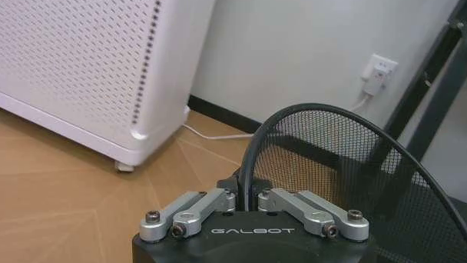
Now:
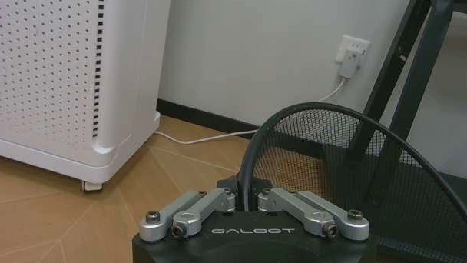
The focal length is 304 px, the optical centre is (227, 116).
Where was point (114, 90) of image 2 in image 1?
[157, 84]
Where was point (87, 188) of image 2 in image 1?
[120, 168]
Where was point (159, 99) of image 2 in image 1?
[191, 95]
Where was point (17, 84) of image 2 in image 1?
[73, 69]
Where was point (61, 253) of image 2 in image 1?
[95, 222]
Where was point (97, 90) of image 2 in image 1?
[142, 82]
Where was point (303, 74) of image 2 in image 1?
[328, 86]
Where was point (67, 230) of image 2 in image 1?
[101, 203]
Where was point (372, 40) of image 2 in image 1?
[399, 62]
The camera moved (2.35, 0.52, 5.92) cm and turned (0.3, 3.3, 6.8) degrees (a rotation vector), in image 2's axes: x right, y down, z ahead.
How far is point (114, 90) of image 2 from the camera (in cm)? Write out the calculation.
Match in image 1: (157, 84)
Lens distortion: small
Without the rotation = (157, 84) rotated by (-0.3, -3.3, -6.8) degrees = (135, 95)
Parallax in x = 135 − 114 = 21 px
Pixels from centre = 135 − 227 = -92 px
Depth = (focal length × move right − pixels from centre × move ahead) ÷ parallax = (304 × 2.35 − (-92) × 5.92) ÷ 21 = (714.4 − (-544.64)) ÷ 21 = 1259.04 ÷ 21 = 60.0 cm
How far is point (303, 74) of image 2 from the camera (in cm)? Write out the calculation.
Match in image 1: (328, 86)
Lens distortion: small
Without the rotation = (328, 86) rotated by (-0.3, -3.3, -6.8) degrees = (305, 78)
Parallax in y = 78 − 74 = 4 px, too small to triangulate
Depth ≈ 101.2 cm
